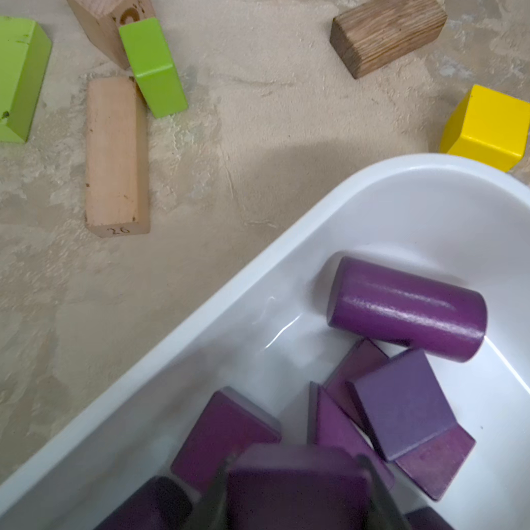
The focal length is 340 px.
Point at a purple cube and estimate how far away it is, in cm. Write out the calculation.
Position in the image: (297, 489)
Endpoints: (228, 516), (364, 516)
Apparent size = 364 - 228 = 136 px
Real size ≈ 2.8 cm
Depth = focal length × real size / apparent size = 340 × 2.8 / 136 = 7.0 cm
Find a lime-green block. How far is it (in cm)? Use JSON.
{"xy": [0, 81], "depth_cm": 16.6}
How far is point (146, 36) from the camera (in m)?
0.160
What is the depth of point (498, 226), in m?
0.120
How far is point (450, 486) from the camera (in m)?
0.148
